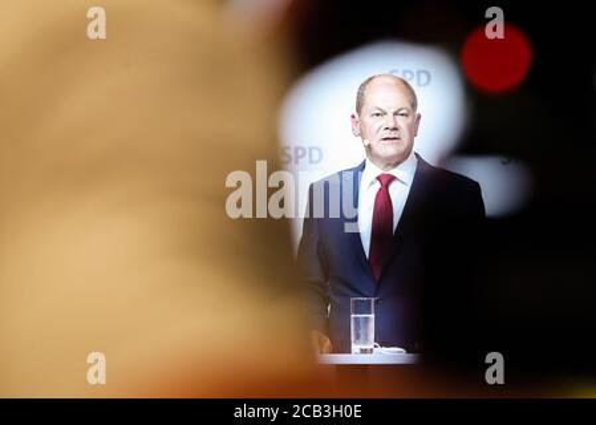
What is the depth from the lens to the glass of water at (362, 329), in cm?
652.0
